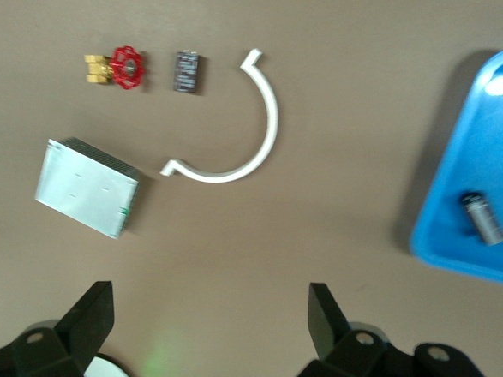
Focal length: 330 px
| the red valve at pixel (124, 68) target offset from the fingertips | left: 0.118 metres; up: 0.169 metres; forward: 0.247 metres |
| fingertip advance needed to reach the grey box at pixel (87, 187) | 0.289 metres |
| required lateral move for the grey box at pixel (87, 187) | left |
